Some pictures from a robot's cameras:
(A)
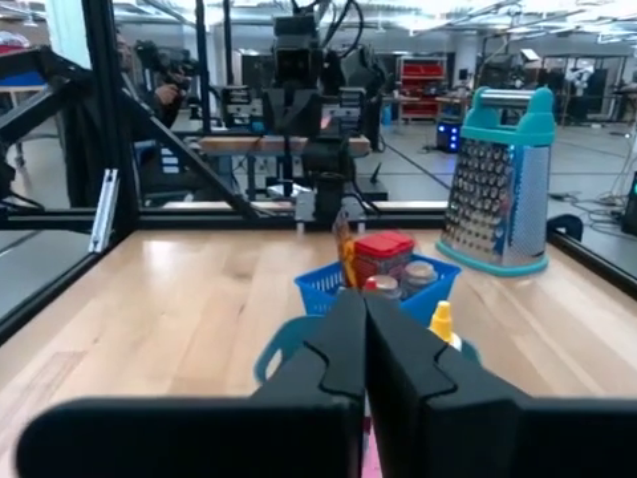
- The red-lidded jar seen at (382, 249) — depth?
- 45.0 centimeters
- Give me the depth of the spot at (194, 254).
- 66.2 centimeters
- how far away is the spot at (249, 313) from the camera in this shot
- 49.2 centimeters
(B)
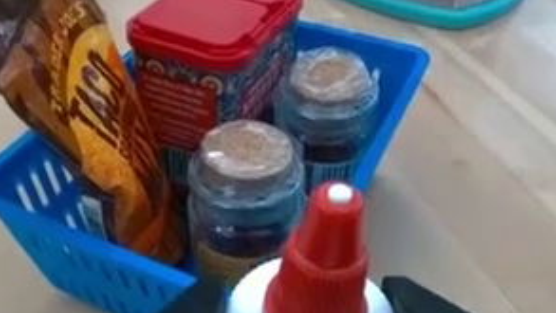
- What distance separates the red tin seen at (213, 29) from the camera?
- 21.5 centimeters
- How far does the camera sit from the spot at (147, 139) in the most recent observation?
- 21.9 centimeters
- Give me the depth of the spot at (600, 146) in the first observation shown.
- 514.7 centimeters
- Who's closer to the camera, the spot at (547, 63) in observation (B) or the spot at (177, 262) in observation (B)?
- the spot at (177, 262) in observation (B)
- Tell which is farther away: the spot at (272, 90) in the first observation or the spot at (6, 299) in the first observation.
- the spot at (6, 299) in the first observation
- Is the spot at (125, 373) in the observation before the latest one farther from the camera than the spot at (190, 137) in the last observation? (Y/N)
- Y
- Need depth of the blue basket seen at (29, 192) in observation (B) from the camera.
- 20.9 centimeters
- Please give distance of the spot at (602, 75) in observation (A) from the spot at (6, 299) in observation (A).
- 578.9 centimeters
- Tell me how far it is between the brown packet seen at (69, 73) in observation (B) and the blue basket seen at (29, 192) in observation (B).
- 5.2 centimeters
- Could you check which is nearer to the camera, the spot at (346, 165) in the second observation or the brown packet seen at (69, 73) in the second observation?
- the brown packet seen at (69, 73) in the second observation
